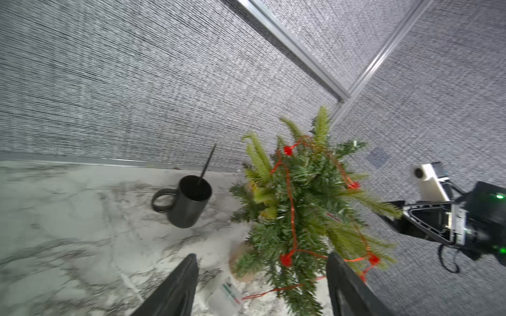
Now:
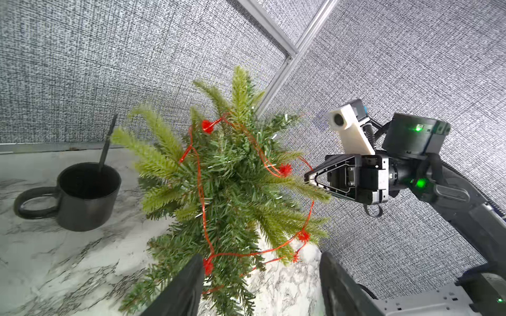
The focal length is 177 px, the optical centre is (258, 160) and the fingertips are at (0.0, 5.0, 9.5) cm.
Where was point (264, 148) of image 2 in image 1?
[336, 167]
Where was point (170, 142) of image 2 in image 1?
[265, 158]
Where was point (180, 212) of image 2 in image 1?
[267, 212]
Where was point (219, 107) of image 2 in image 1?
[295, 137]
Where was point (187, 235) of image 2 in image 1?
[273, 230]
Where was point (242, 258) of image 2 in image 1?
[318, 259]
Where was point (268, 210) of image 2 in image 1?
[336, 226]
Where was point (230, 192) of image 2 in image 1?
[309, 198]
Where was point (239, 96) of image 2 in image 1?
[321, 126]
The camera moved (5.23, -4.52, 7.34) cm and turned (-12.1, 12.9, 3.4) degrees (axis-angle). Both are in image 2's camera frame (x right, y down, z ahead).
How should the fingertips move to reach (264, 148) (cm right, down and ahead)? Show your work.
Match in image 1: (336, 167)
Lens distortion: small
Without the rotation = (336, 167) rotated by (12.1, -12.9, -3.4) degrees = (292, 127)
Shift in x = 292 - 264 = 28 px
Pixels from centre = 292 - 258 = 34 px
Depth = (focal length * move right - pixels from centre * move ahead) / shift = (177 * 5.23 - 34 * 7.34) / 28 = (925.71 - 249.56) / 28 = 676.15 / 28 = 24.1 cm
Right of the camera = (x - centre x) * depth / focal length = (264 - 258) * 24.1 / 177 = 0.8 cm
Down from the camera = (y - centre y) * depth / focal length = (148 - 160) * 24.1 / 177 = -1.6 cm
From the fingertips = (right, down, depth) - fingertips = (0.8, -1.6, 24.1) - (0.0, 5.0, 9.5) = (0.8, -6.6, 14.6) cm
If I closed now, would that point be between the fingertips? no
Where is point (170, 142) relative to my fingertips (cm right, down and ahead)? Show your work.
Match in image 1: (265, 158)
Lens distortion: small
Without the rotation = (265, 158) rotated by (12.1, -12.9, -3.4) degrees = (223, 120)
Shift in x = 223 - 170 = 53 px
Pixels from centre = 223 - 258 = -35 px
Depth = (focal length * move right - pixels from centre * move ahead) / shift = (177 * 5.23 - (-35) * 7.34) / 53 = (925.71 - (-256.9)) / 53 = 1182.61 / 53 = 22.3 cm
Right of the camera = (x - centre x) * depth / focal length = (170 - 258) * 22.3 / 177 = -11.1 cm
Down from the camera = (y - centre y) * depth / focal length = (142 - 160) * 22.3 / 177 = -2.3 cm
From the fingertips = (right, down, depth) - fingertips = (-11.1, -2.3, 22.3) - (0.0, 5.0, 9.5) = (-11.1, -7.3, 12.8) cm
If I closed now, would that point be between the fingertips? no
